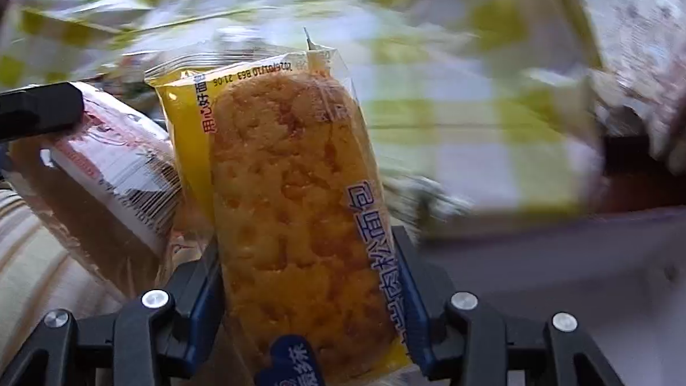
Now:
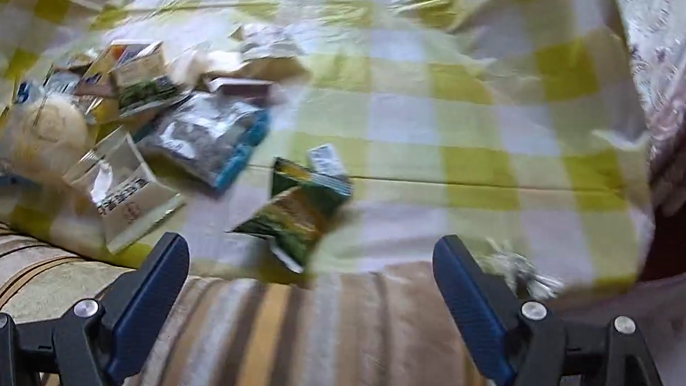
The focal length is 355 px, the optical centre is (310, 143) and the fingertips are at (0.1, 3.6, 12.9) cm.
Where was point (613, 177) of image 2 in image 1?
[547, 112]
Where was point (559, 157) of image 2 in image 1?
[491, 99]
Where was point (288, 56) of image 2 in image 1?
[258, 48]
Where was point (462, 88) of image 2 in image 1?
[406, 54]
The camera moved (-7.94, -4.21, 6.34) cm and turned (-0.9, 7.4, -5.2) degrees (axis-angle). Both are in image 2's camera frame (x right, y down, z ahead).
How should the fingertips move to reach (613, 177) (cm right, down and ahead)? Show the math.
Match in image 1: (547, 112)
Lens distortion: too large to triangulate
Estimated depth ≈ 21.4 cm
Right of the camera ≈ 25.3 cm
Down from the camera ≈ 2.9 cm
Offset = (right, down, depth) − fingertips = (25.3, 2.9, 21.4) − (0.1, 3.6, 12.9) = (25.2, -0.7, 8.5) cm
Between the fingers? no
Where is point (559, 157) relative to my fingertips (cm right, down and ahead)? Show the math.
Match in image 1: (491, 99)
Lens distortion: too large to triangulate
Estimated depth ≈ 24.2 cm
Right of the camera ≈ 20.7 cm
Down from the camera ≈ 1.2 cm
Offset = (right, down, depth) − fingertips = (20.7, 1.2, 24.2) − (0.1, 3.6, 12.9) = (20.6, -2.4, 11.3) cm
Between the fingers? no
